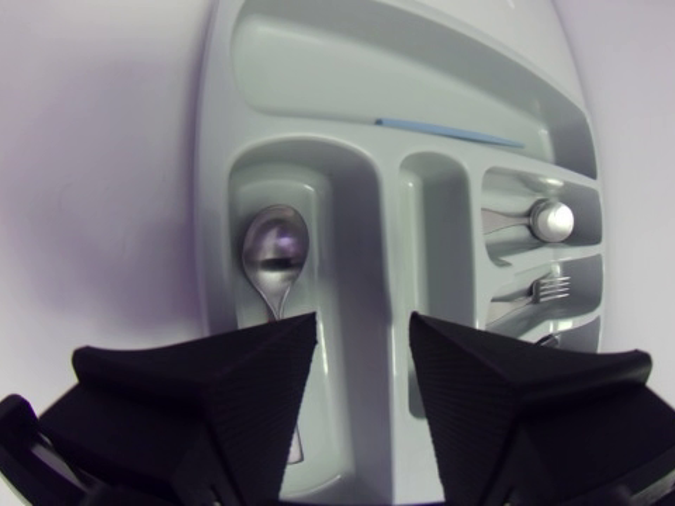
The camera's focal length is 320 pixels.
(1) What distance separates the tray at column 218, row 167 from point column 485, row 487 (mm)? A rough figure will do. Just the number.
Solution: 120
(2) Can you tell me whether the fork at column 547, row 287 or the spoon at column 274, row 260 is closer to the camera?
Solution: spoon
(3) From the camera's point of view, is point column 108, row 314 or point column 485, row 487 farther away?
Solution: point column 108, row 314
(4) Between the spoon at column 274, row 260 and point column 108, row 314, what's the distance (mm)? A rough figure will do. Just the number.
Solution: 77
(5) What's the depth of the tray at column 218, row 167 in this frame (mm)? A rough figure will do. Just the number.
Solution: 97
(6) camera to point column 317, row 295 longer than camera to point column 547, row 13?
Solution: no
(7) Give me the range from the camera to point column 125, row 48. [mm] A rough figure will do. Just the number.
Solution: 100
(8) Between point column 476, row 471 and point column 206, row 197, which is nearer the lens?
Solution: point column 476, row 471
